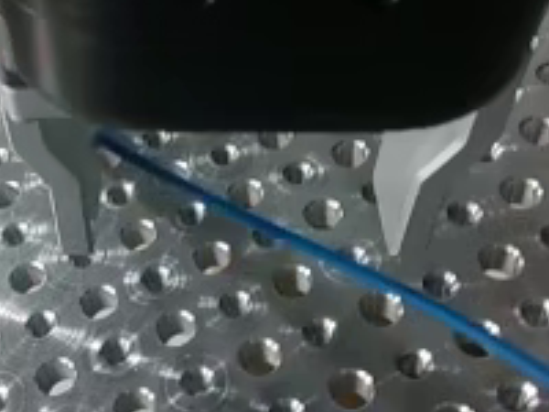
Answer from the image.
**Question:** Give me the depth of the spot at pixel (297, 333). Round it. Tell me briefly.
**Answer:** Close to 18 centimeters.

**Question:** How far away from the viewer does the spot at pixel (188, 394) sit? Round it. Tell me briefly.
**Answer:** Estimated at 18 centimeters.

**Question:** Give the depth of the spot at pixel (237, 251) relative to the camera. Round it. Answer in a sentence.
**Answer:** The spot at pixel (237, 251) sits about 20 centimeters away.

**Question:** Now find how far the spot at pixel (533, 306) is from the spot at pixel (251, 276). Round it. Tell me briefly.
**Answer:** ~6 centimeters

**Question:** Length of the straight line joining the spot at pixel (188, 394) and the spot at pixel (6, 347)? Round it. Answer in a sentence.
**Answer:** It's about 4 centimeters.

